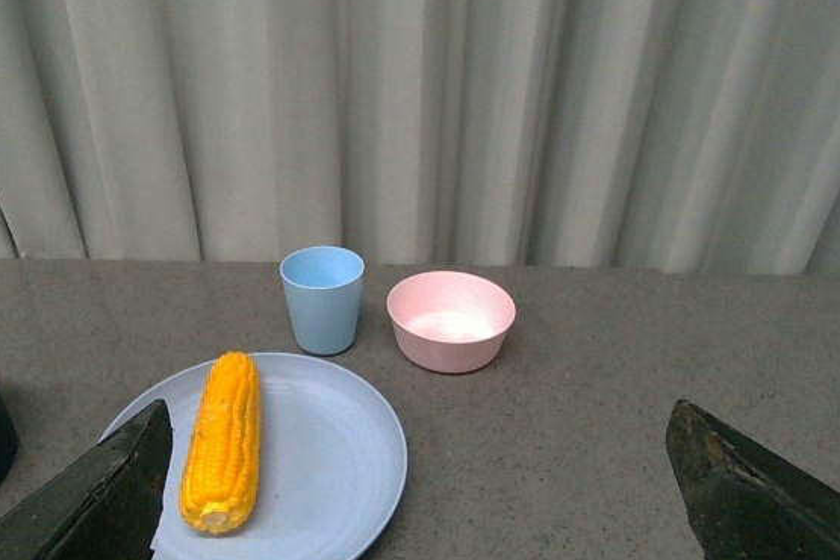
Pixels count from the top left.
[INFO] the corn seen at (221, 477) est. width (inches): 1.8
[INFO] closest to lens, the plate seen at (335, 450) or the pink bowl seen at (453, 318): plate
